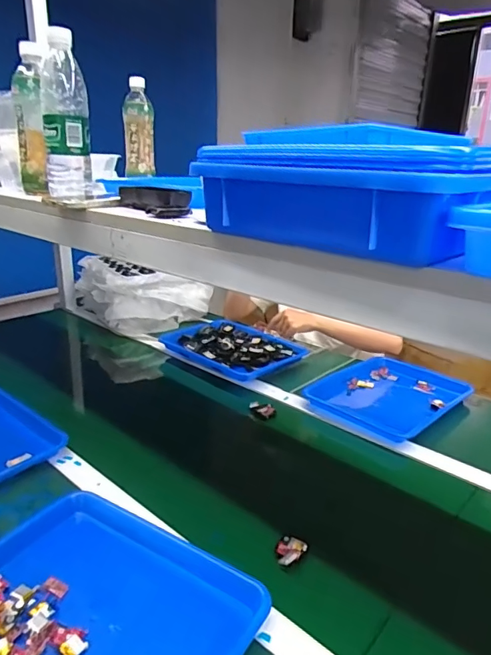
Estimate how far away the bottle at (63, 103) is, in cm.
67.5
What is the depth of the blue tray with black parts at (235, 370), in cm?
123.2
